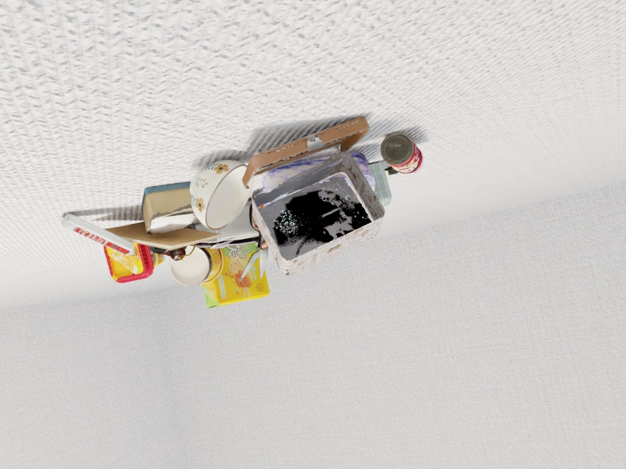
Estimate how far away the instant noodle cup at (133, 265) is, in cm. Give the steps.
Opposite edges: (107, 265), (163, 259)
True span ~ 13.5 cm
Span in pixels = sqrt((163 - 107)**2 + (265 - 259)**2) = 56 px
Focal length ~ 600 px
Depth = focal length * true span / span in pixels = 600 * 13.5 / 56 = 144.6 cm
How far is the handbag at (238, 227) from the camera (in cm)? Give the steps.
Opposite edges: (191, 224), (257, 224)
True span ~ 14.5 cm
Span in pixels = 257 - 191 = 66 px
Depth = focal length * true span / span in pixels = 600 * 14.5 / 66 = 131.8 cm
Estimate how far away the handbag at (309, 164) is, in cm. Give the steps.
Opposite edges: (261, 178), (372, 174)
True span ~ 19.7 cm
Span in pixels = sqrt((372 - 261)**2 + (178 - 174)**2) = 111 px
Depth = focal length * true span / span in pixels = 600 * 19.7 / 111 = 106.5 cm
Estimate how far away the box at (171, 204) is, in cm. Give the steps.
Opposite edges: (142, 211), (191, 205)
True span ~ 8.8 cm
Span in pixels = sqrt((191 - 142)**2 + (211 - 205)**2) = 49 px
Depth = focal length * true span / span in pixels = 600 * 8.8 / 49 = 107.8 cm
